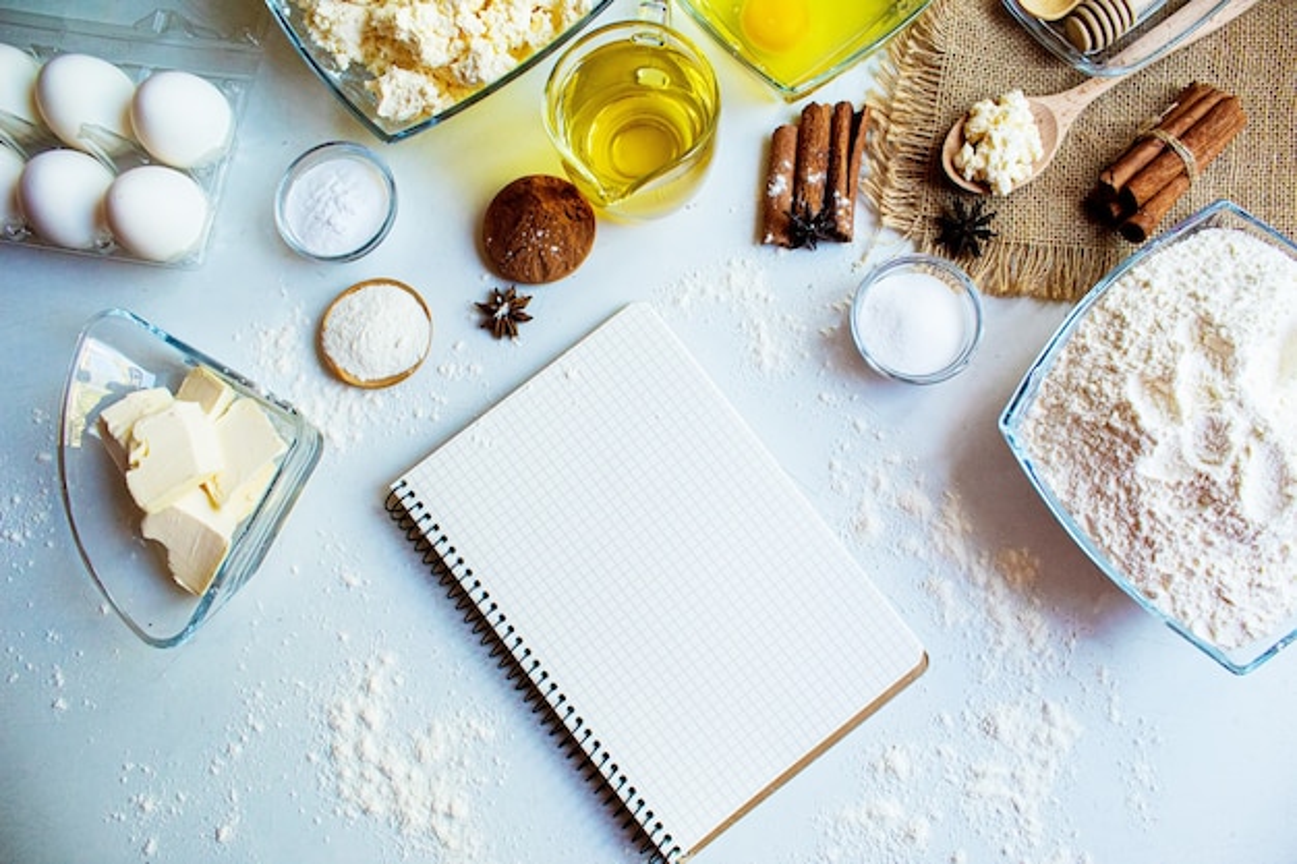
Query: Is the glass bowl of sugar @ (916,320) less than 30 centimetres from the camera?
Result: No.
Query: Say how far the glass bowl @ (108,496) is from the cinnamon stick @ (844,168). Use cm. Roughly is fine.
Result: 36 centimetres.
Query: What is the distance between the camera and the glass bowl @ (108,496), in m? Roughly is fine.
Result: 0.65 metres.
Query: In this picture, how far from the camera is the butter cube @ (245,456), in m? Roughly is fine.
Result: 0.64 metres.
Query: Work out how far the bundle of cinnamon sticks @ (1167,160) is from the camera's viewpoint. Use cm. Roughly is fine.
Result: 64 centimetres.
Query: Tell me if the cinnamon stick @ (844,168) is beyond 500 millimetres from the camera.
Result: Yes.
